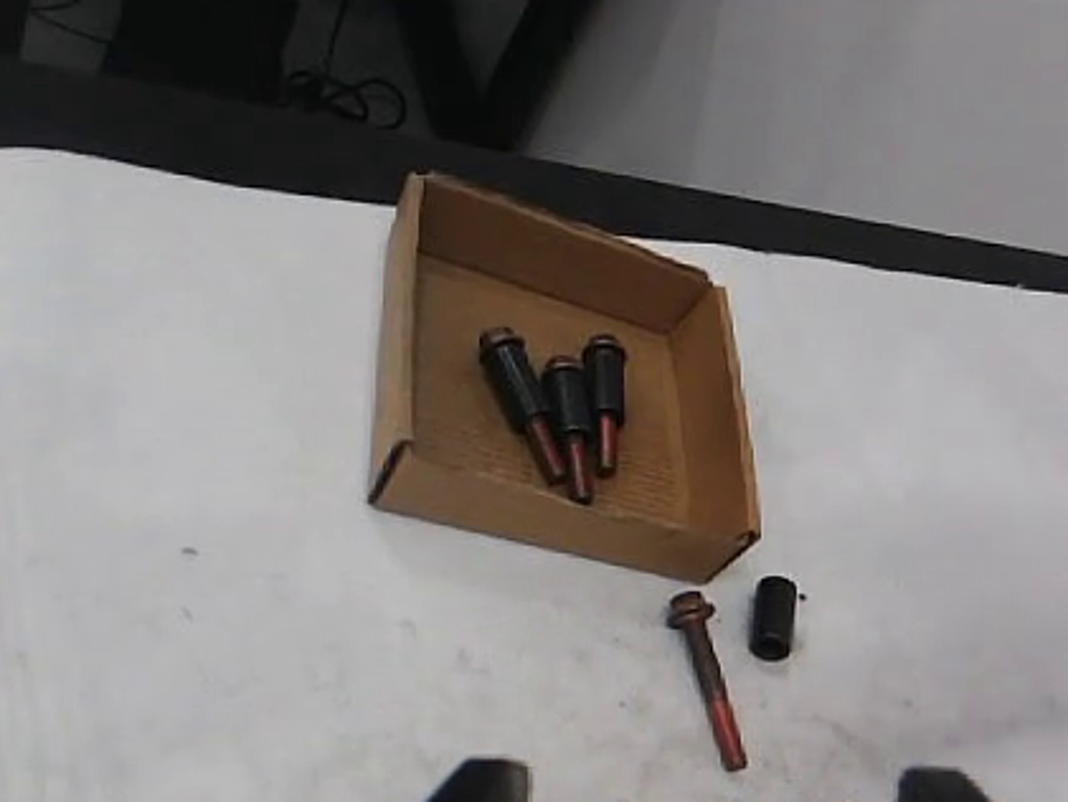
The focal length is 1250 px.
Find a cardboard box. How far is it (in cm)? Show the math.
Location: (554, 524)
Endpoints: (382, 337), (748, 422)
Size in pixels = sqrt((748 - 382)^2 + (422 - 337)^2) = 376 px
Actual size ≈ 15.9 cm
Depth = focal length * actual size / size in pixels = 1250 * 15.9 / 376 = 52.9 cm
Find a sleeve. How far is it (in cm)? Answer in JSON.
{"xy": [774, 617], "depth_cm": 52.4}
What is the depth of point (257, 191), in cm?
53.9
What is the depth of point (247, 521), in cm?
44.3
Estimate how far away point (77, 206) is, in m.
0.486
